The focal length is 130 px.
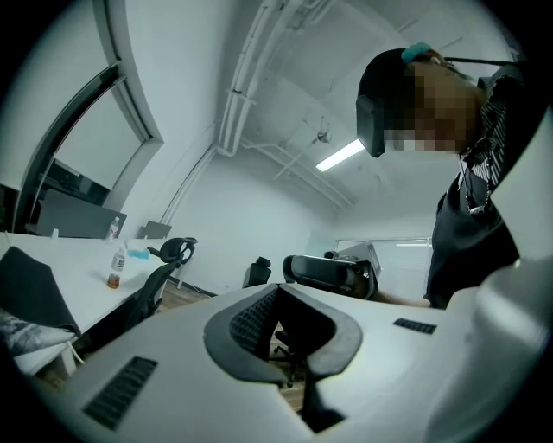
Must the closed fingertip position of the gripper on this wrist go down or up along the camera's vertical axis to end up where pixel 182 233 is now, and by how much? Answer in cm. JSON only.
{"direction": "down", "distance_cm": 17.2}

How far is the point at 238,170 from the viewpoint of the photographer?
254.7cm

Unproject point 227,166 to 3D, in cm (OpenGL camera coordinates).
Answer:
(-99.0, 109.0, -245.2)

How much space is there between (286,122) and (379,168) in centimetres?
203.5

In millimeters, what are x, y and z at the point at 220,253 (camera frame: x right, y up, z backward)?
(-1023, -601, -2256)

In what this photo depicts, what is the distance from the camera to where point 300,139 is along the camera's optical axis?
236.3cm

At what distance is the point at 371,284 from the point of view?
0.147 m

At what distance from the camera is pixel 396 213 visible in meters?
2.310

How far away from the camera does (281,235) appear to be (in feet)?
9.290

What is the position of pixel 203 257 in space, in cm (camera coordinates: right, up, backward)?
(-130.4, -66.3, -211.6)

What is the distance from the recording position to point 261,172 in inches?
108.76

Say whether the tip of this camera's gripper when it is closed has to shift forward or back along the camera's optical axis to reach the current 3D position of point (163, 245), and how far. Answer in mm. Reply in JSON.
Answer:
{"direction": "forward", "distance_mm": 390}

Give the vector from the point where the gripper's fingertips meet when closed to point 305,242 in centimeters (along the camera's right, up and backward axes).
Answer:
(69.0, -48.9, -298.9)

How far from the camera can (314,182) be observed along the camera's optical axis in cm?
324.4

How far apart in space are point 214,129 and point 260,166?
1.211 metres

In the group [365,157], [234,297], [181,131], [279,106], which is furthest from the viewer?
[365,157]

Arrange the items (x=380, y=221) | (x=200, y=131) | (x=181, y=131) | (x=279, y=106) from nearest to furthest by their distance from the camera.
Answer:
(x=181, y=131), (x=200, y=131), (x=279, y=106), (x=380, y=221)

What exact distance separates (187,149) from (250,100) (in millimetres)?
1021

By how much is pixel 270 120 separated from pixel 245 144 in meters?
0.666

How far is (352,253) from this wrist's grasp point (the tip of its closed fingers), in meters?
0.138

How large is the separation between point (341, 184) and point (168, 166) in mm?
3514

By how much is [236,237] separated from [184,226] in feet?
3.156

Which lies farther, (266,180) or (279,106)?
(266,180)

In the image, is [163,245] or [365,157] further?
[365,157]

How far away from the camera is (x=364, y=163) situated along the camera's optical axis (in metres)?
2.213

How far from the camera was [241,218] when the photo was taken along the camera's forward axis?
97.86 inches
